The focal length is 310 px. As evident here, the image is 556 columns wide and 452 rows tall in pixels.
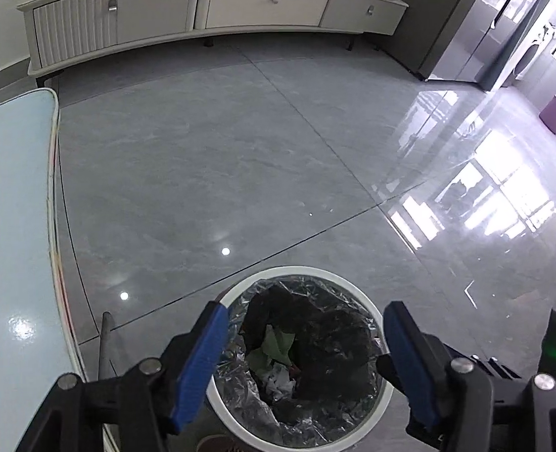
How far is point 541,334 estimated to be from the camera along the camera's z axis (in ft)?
2.464

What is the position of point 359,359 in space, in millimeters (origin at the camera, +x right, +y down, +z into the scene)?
(105, 177, 365)

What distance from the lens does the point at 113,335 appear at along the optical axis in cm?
52.6

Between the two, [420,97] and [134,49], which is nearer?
[134,49]

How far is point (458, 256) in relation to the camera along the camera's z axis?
84.7cm

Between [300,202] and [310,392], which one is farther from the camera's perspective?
[300,202]

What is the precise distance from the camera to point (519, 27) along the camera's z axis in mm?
1323

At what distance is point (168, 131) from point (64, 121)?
0.394 meters

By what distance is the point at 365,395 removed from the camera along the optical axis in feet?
1.084

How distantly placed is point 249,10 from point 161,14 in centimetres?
36.2

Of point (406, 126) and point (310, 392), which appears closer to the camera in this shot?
point (310, 392)

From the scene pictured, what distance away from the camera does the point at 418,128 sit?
46.88 inches

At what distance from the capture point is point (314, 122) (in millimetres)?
1016

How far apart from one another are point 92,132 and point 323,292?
32.76 inches

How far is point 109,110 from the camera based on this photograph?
83.6 cm

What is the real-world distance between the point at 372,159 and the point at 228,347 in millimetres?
839

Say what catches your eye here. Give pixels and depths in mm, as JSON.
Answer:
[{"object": "green paper", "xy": [278, 341], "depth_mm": 479}, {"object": "white bin", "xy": [236, 415], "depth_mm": 290}, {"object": "white printed plastic bag", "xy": [279, 380], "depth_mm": 437}]

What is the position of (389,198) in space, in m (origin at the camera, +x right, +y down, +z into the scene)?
(0.347, -0.086, 0.901)
